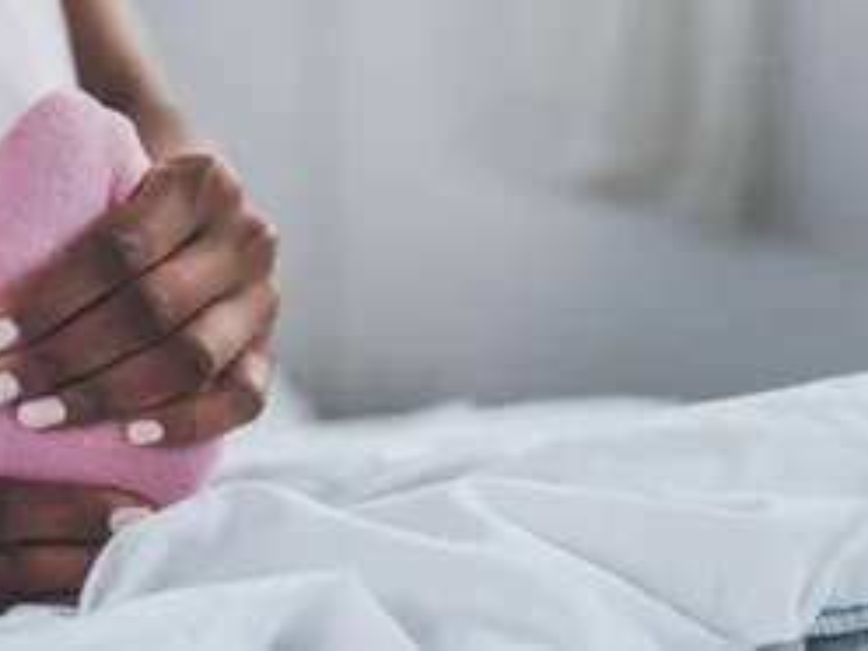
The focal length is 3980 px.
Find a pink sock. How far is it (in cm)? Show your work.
Position in the image: (12, 246)
Edges: (40, 481), (43, 99)
Span in pixels = sqrt((43 - 40)^2 + (481 - 99)^2) = 382 px
Real span ≈ 14.0 cm
Distance from the camera = focal length * real span / span in pixels = 3980 * 14.0 / 382 = 145.9 cm
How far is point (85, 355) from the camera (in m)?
1.457
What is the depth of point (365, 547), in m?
1.390
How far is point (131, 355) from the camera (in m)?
1.471
